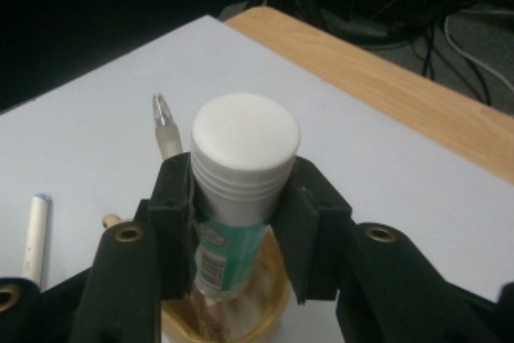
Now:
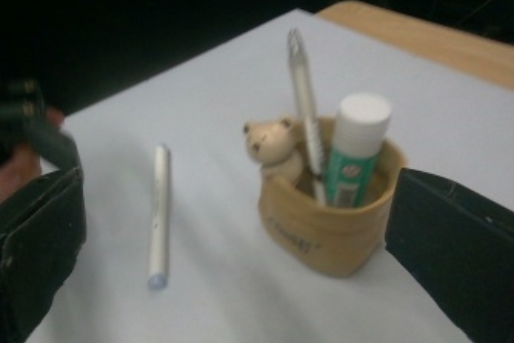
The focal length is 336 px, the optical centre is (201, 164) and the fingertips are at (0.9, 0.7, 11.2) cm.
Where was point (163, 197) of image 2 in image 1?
[36, 270]
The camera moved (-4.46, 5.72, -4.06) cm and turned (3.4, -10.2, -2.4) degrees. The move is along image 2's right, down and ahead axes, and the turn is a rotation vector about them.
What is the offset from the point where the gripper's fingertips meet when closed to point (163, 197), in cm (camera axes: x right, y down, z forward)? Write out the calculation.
Match in image 1: (36, 270)
Lens distortion: small
Corrected for the turn = (36, 270) rotated by (-3.4, 10.2, 2.4) degrees = (98, 279)
Parallax in y = 279 - 197 = 82 px
Pixels from centre = 279 - 164 = 115 px
Depth = (focal length × move down - pixels from centre × move ahead) / parallax = (336 × 5.72 - 115 × (-4.06)) / 82 = (1921.92 - (-466.9)) / 82 = 2388.82 / 82 = 29.1 cm
Right of the camera = (x - centre x) × depth / focal length = (163 - 201) × 29.1 / 336 = -3.3 cm
Down from the camera = (y - centre y) × depth / focal length = (197 - 164) × 29.1 / 336 = 2.9 cm
Offset = (right, down, depth) - fingertips = (-3.3, 2.9, 29.1) - (0.9, 0.7, 11.2) = (-4.2, 2.2, 17.9) cm
Between the fingers? no
